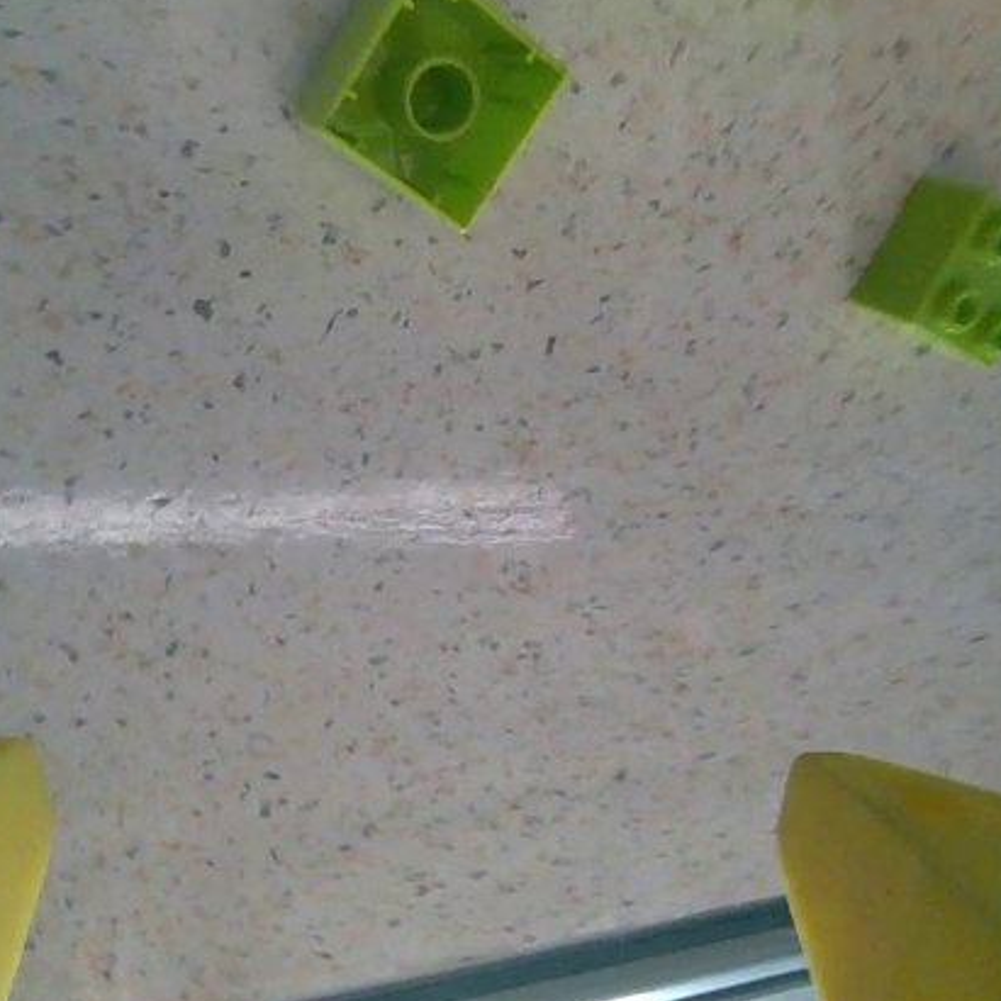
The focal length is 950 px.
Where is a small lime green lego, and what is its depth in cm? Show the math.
Pixel: (429, 86)
Endpoints: (345, 24), (523, 142)
Apparent size = sqrt((523 - 345)**2 + (142 - 24)**2) = 214 px
Actual size ~ 3.5 cm
Distance = focal length * actual size / apparent size = 950 * 3.5 / 214 = 15.5 cm
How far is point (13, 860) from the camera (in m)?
0.086
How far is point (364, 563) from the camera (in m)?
0.209
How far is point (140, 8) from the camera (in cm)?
15.3
